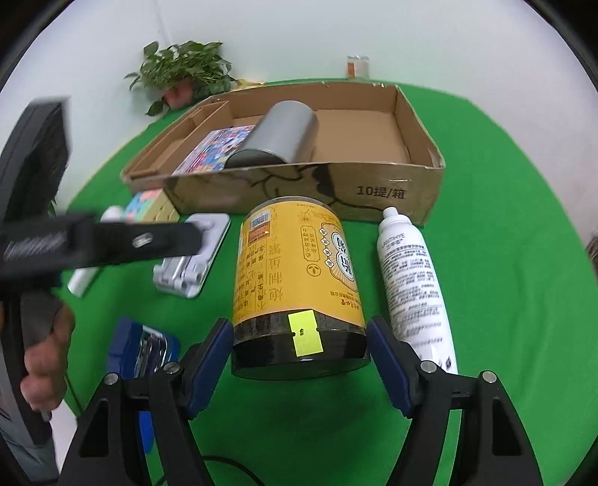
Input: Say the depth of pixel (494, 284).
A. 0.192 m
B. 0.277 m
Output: A
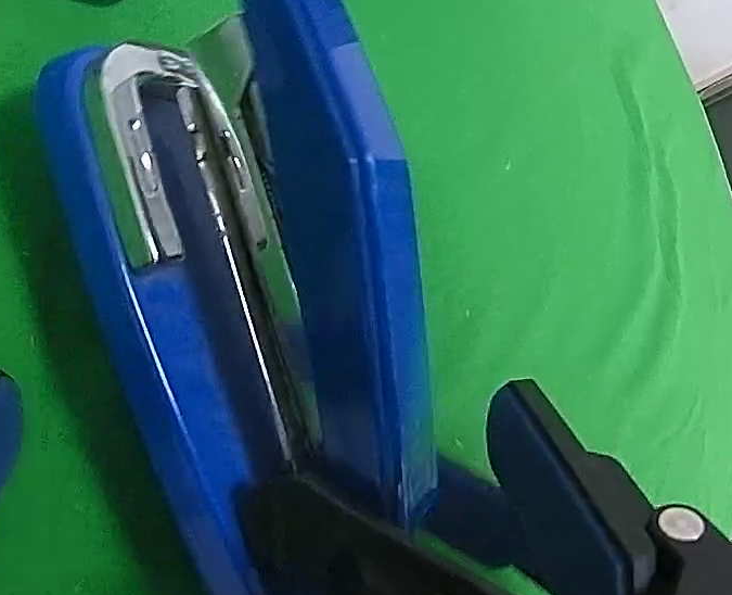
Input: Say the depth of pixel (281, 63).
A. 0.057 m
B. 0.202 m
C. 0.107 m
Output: C
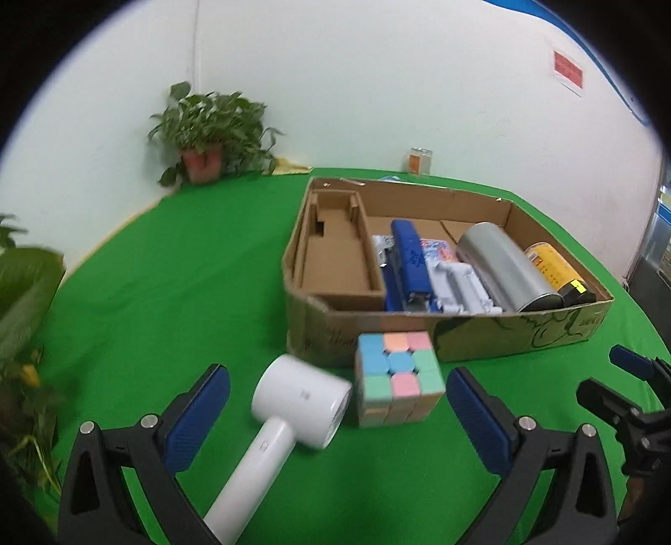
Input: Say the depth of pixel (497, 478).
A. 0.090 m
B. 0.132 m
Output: B
